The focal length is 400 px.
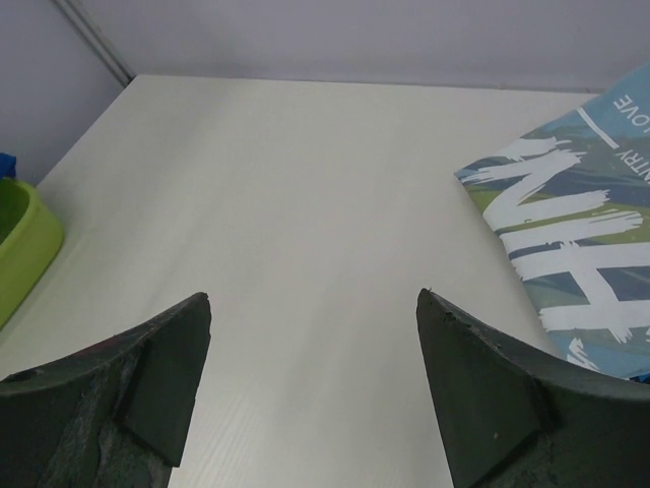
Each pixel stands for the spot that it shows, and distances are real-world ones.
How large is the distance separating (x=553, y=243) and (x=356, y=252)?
187mm

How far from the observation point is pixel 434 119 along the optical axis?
505mm

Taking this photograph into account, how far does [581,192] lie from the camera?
1.105ft

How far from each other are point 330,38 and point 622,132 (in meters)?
0.391

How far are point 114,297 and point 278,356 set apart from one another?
25.4 cm

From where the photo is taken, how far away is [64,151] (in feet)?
2.642

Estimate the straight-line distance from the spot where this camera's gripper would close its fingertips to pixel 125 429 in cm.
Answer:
7.9

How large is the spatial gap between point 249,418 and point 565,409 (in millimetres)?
357

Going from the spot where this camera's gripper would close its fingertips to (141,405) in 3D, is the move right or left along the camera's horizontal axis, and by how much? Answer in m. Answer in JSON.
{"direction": "left", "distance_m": 0.038}

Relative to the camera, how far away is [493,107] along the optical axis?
0.487 m

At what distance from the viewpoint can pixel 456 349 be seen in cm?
10.8

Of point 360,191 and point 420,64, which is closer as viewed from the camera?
point 360,191

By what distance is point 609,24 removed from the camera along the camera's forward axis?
0.409 meters

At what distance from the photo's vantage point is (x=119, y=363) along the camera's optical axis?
81mm

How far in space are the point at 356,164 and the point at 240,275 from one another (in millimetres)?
199

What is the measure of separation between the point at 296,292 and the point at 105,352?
1.131ft

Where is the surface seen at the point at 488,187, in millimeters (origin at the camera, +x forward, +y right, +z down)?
(387, 159, -58)

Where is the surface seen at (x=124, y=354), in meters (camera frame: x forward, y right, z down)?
(0.085, -0.043, 0.023)

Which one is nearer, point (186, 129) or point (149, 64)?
point (186, 129)

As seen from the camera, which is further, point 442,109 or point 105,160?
point 105,160

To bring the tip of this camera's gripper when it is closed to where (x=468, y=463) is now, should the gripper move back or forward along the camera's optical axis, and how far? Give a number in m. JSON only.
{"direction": "back", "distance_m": 0.049}

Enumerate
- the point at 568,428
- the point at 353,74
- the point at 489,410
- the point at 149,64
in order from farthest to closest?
the point at 149,64 → the point at 353,74 → the point at 489,410 → the point at 568,428

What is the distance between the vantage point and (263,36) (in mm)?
617

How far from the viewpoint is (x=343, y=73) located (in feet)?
2.006

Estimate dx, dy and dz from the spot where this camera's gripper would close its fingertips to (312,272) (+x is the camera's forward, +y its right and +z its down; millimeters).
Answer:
(288, -10, 8)

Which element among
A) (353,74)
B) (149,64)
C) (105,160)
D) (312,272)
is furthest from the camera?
(149,64)

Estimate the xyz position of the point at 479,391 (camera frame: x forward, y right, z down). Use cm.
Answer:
(9.3, 3.7, 3.4)
